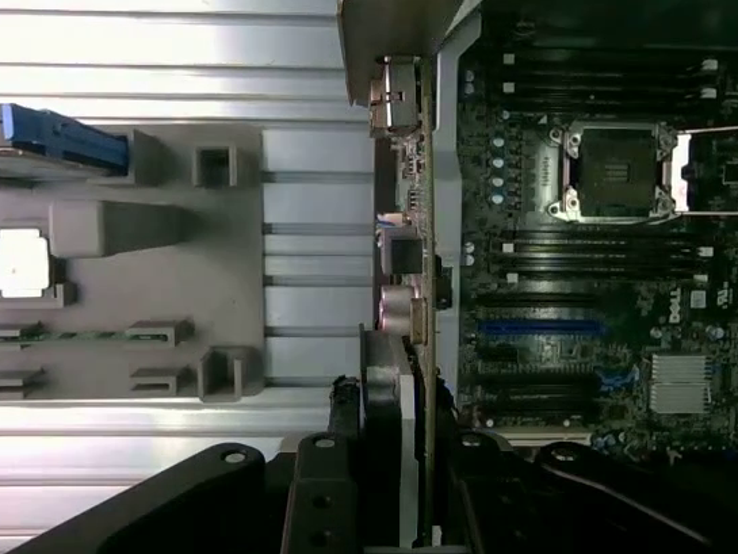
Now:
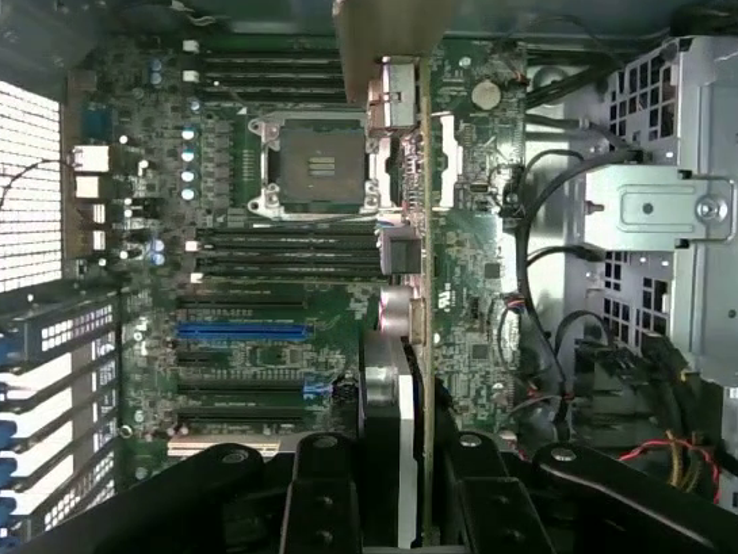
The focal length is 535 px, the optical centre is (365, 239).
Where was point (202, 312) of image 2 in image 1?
[501, 310]
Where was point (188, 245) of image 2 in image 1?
[499, 247]
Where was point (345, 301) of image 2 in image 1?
[633, 299]
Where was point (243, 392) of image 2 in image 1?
[536, 385]
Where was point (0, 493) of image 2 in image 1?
hidden
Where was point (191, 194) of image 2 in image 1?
[500, 198]
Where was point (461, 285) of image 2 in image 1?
[737, 283]
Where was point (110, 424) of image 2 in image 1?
hidden
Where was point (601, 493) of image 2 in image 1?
on the gripper
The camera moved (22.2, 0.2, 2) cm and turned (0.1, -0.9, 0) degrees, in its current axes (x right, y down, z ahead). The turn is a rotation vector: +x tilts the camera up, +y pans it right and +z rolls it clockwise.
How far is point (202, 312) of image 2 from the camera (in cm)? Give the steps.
Same point in image 1: (501, 310)
Lens distortion: small
Corrected for the turn = (501, 310) rotated by (-0.1, 0.9, 0) degrees = (510, 311)
Disparity in x = 510 - 202 = 308 px
Pixels from centre = 510 - 365 = 145 px
Depth = (focal length · move right - pixels from centre · move ahead) / disparity = (535 · 22.2 - 145 · 2) / 308 = (11877 - 290) / 308 = 11587 / 308 = 37.6 cm
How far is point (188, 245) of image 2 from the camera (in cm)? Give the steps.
Same point in image 1: (499, 247)
Lens distortion: small
Corrected for the turn = (499, 247) rotated by (-0.1, 0.9, 0) degrees = (508, 248)
Disparity in x = 508 - 188 = 320 px
Pixels from centre = 508 - 365 = 143 px
Depth = (focal length · move right - pixels from centre · move ahead) / disparity = (535 · 22.2 - 143 · 2) / 320 = (11877 - 286) / 320 = 11591 / 320 = 36.2 cm
